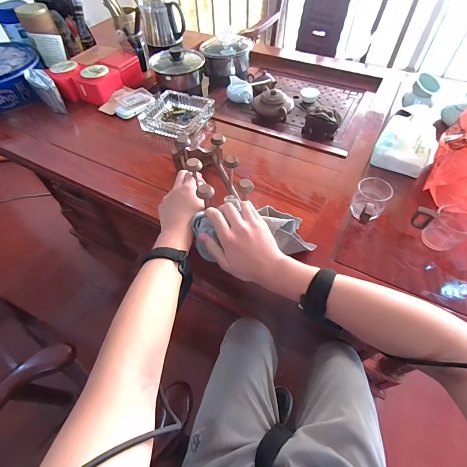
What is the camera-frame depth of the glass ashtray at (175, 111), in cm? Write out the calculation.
Edge pixels: (143, 111), (206, 124)
True size parallel to the image plane ≈ 16.3 cm
Size in the image = √((206 - 143)² + (124 - 111)²) = 64 px
Focal length ≈ 280 px
Distance from the camera = focal length × true size / size in the image = 280 × 16.3 / 64 = 71.3 cm
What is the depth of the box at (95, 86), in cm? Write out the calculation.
Edge pixels: (74, 84), (123, 84)
True size parallel to the image plane ≈ 13.2 cm
Size in the image = 123 - 74 = 49 px
Distance from the camera = focal length × true size / size in the image = 280 × 13.2 / 49 = 75.4 cm
